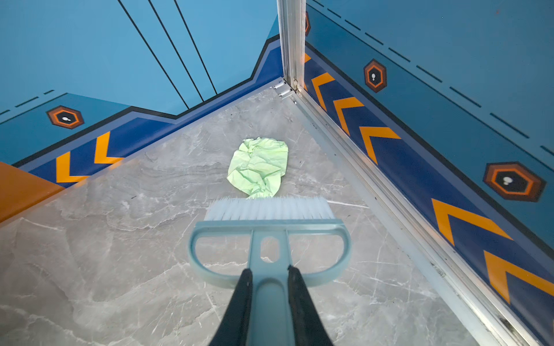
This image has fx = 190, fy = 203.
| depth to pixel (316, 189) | 337 mm |
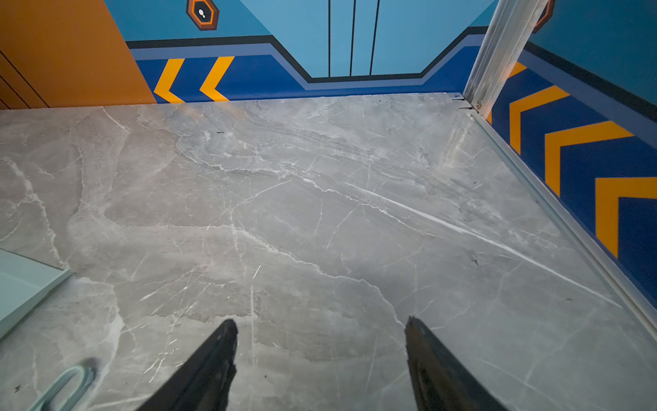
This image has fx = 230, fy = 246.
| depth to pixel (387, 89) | 425 mm |
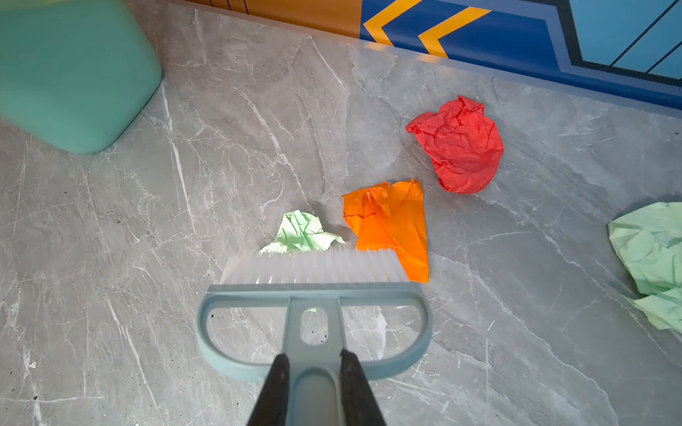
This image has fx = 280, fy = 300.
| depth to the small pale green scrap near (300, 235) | 306 mm |
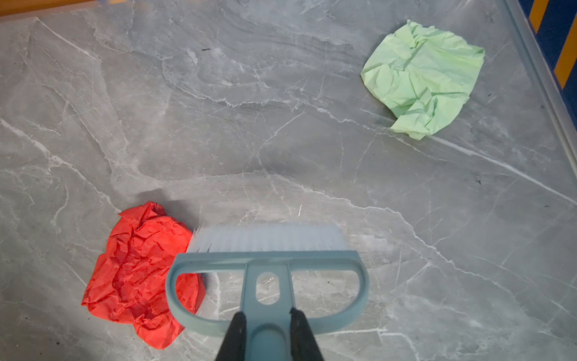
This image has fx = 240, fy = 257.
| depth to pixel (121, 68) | 285 mm |
